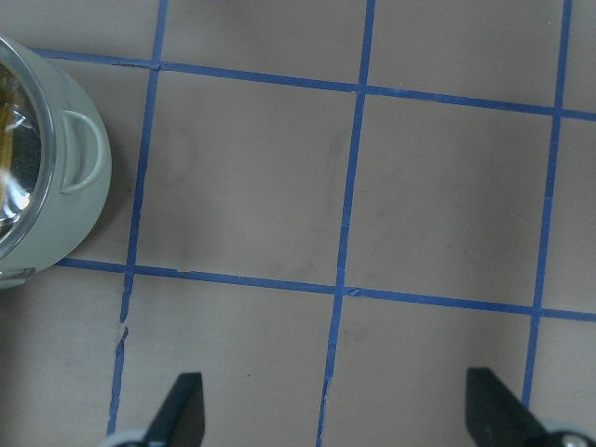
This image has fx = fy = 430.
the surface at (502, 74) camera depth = 51.2 centimetres
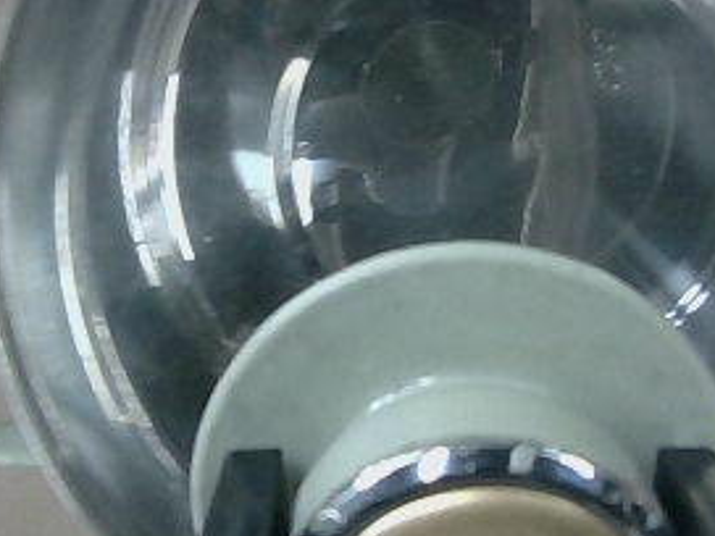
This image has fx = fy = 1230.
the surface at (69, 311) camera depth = 26.3 centimetres
